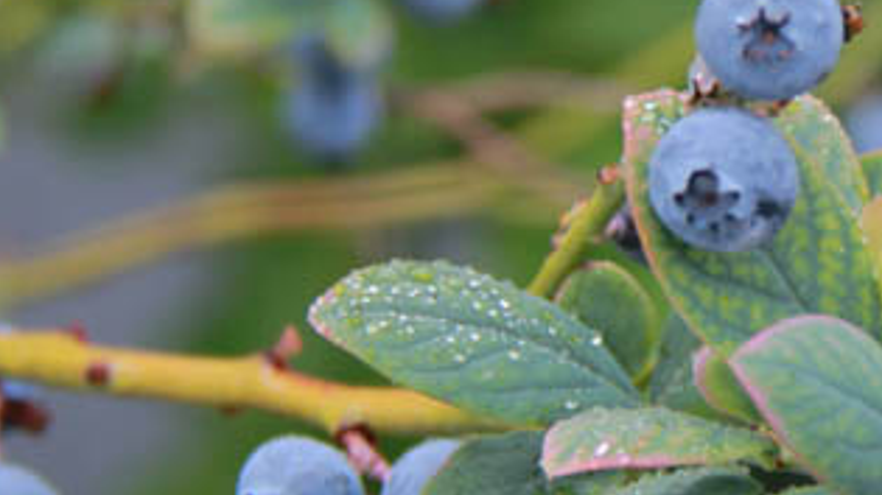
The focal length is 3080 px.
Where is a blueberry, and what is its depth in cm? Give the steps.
Position in the image: (723, 180)
Endpoints: (651, 163), (799, 197)
Size in pixels = √((799 - 651)² + (197 - 163)²) = 152 px
True size ≈ 1.2 cm
Distance = focal length · true size / size in pixels = 3080 · 1.2 / 152 = 24.3 cm
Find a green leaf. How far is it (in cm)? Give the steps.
Position in the image: (471, 342)
Endpoints: (323, 295), (639, 398)
Size in pixels = √((639 - 323)² + (398 - 295)²) = 332 px
True size ≈ 2.7 cm
Distance = focal length · true size / size in pixels = 3080 · 2.7 / 332 = 25.0 cm
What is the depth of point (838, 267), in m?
0.257
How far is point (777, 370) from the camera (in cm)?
23.8
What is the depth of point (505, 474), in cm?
25.6
